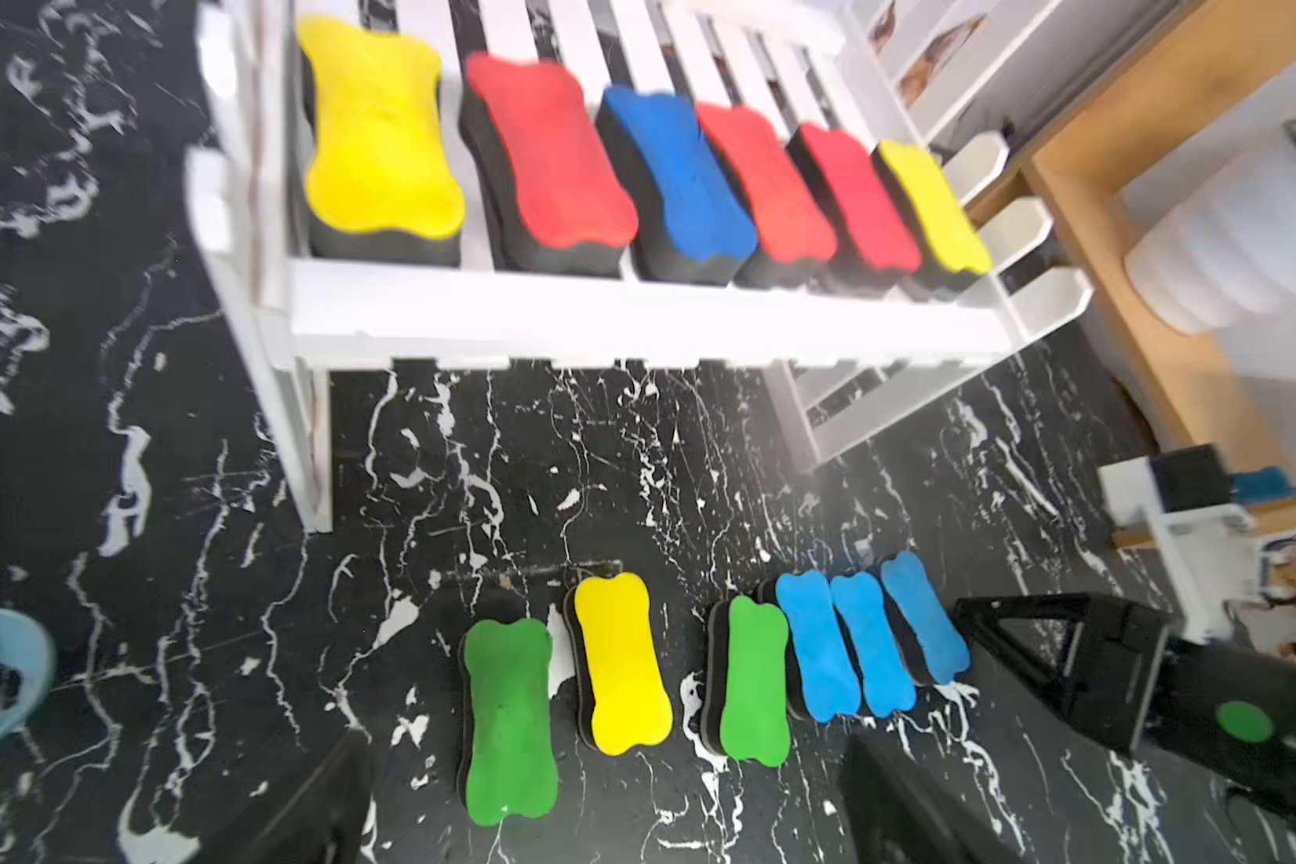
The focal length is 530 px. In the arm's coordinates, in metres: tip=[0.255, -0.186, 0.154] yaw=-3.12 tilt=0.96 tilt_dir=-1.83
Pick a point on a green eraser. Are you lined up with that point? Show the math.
Green eraser: at (509, 773)
Where the gripper would land if it went straight down: (485, 739)
Gap right in the picture ≈ 0.011 m
Gap up in the picture ≈ -0.012 m
Picture right, in the arm's axes = (cos(yaw), sin(yaw)) = (cos(-3.12), sin(-3.12)) = (-1.000, -0.022)
Picture up, in the arm's axes = (-sin(yaw), cos(yaw)) = (0.022, -1.000)
Move = gap right · picture right + gap up · picture up = 0.011 · (-1.000, -0.022) + (-0.012) · (0.022, -1.000) = (-0.011, 0.012) m
New position = tip + move = (0.255, -0.186) + (-0.011, 0.012) = (0.244, -0.174) m
Distance to move = √((-0.011)² + 0.012²) = 0.016 m
Lined up (within 0.02 m)? 0.016 < 0.02, so yes
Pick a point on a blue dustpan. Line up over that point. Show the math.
Blue dustpan: at (1, 652)
Where the gripper would land if it went straight down: (485, 739)
Gap right in the picture ≈ -0.150 m
Gap up in the picture ≈ 0.023 m
Picture right, in the arm's axes = (cos(yaw), sin(yaw)) = (cos(-3.12), sin(-3.12)) = (-1.000, -0.022)
Picture up, in the arm's axes = (-sin(yaw), cos(yaw)) = (0.022, -1.000)
Move = gap right · picture right + gap up · picture up = -0.150 · (-1.000, -0.022) + 0.023 · (0.022, -1.000) = (0.151, -0.020) m
New position = tip + move = (0.255, -0.186) + (0.151, -0.020) = (0.406, -0.206) m
Distance to move = √(0.151² + (-0.020)²) = 0.152 m
Lined up to begin with (within 0.02 m)? 0.152 ≥ 0.02, so no
